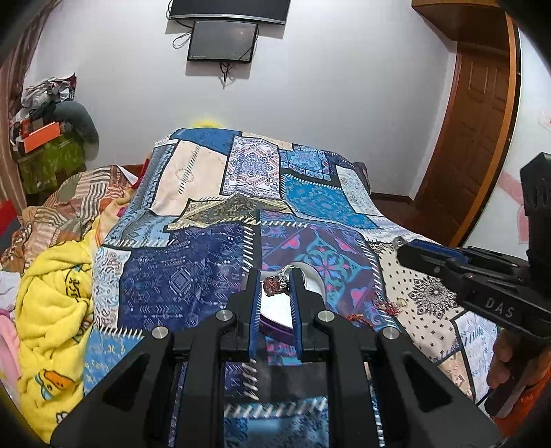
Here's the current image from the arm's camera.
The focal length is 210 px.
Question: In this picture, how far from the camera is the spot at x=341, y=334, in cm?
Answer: 6.6

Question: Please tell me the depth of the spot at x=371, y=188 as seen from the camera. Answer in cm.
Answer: 187.9

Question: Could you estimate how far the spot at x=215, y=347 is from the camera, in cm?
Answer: 6.1

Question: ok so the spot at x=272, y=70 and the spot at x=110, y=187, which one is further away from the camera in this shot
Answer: spot at x=272, y=70

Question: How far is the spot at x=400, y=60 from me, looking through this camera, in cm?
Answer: 112.6

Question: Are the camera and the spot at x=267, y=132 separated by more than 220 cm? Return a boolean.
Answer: False

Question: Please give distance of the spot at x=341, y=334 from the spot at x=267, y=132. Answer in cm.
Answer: 147.8

